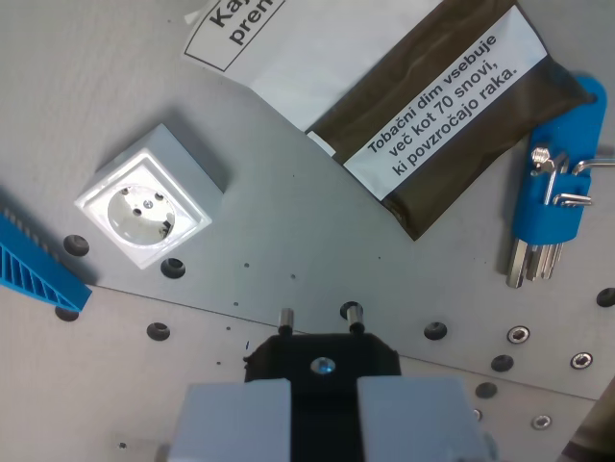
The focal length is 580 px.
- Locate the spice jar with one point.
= Not found.
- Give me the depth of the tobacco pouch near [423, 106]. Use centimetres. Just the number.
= 36.7
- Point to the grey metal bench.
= [288, 241]
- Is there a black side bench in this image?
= Nope.
